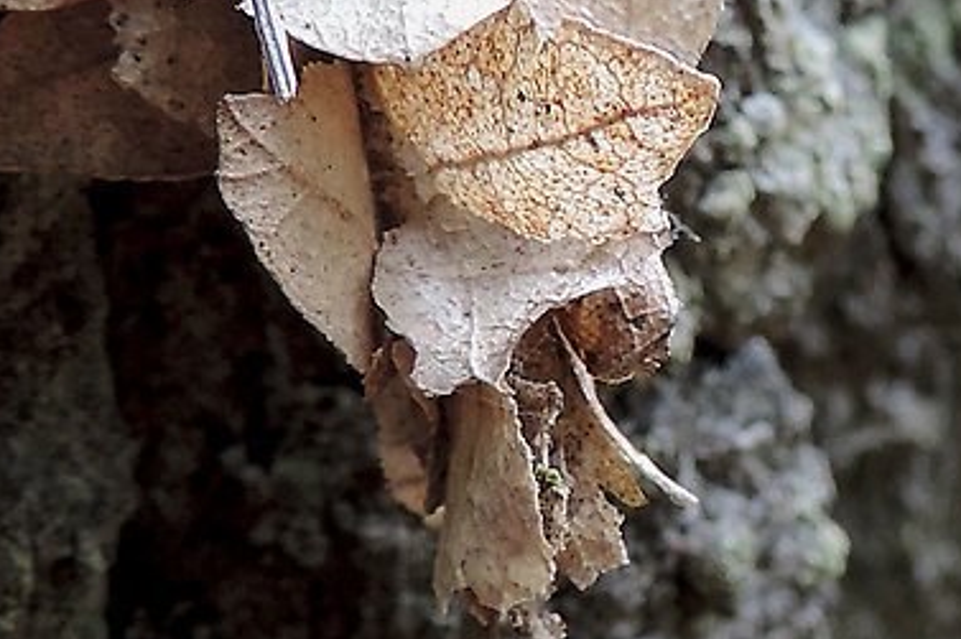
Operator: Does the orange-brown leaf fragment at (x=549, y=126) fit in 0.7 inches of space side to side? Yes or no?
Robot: Yes
